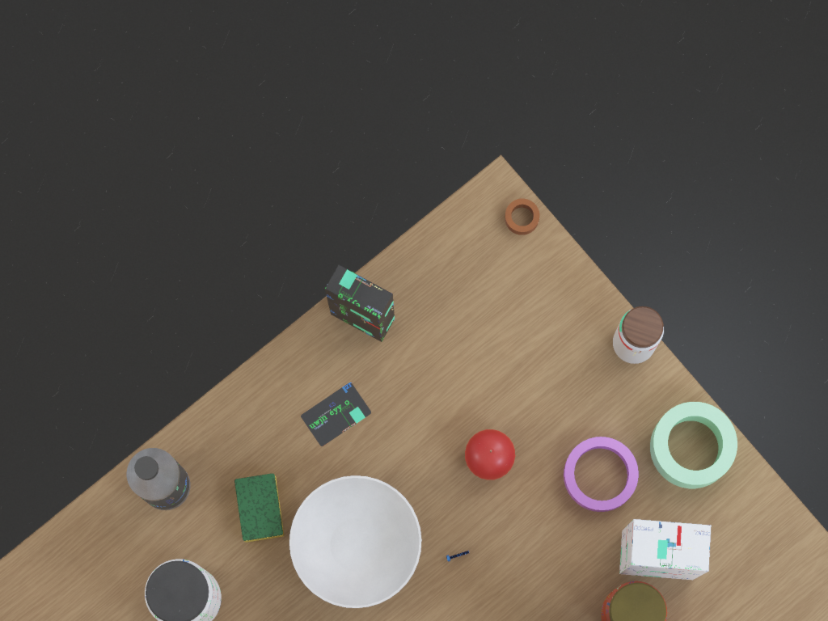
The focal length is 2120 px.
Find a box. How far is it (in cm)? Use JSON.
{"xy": [665, 549], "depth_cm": 276.5}
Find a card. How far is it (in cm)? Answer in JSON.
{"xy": [335, 414], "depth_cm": 297.3}
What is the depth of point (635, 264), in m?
3.977
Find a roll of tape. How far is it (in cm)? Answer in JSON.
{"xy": [618, 450], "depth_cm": 293.7}
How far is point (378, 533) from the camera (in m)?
2.937
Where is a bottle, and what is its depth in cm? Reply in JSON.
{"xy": [158, 479], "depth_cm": 277.4}
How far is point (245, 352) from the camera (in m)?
3.949
